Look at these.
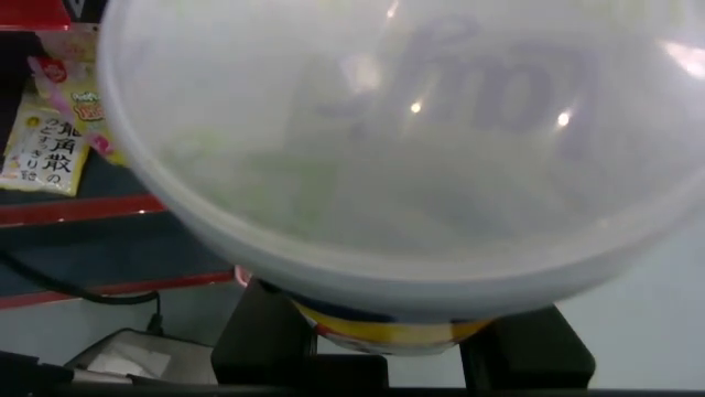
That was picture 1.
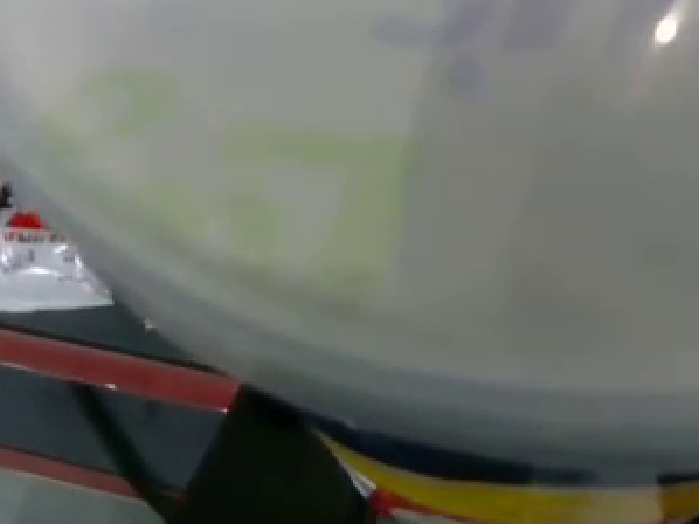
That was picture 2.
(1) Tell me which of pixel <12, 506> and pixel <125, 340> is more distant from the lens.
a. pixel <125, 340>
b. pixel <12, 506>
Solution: b.
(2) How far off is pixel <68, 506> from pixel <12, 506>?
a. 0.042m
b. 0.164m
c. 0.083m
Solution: c.
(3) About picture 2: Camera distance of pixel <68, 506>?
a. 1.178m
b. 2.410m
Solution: a.
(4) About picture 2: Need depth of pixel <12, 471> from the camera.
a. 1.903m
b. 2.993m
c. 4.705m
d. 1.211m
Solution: d.
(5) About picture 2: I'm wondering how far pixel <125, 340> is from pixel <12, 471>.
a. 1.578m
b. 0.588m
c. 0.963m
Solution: b.
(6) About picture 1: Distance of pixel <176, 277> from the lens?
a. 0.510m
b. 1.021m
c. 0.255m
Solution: b.
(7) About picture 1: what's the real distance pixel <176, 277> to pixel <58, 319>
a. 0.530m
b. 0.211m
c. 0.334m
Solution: c.
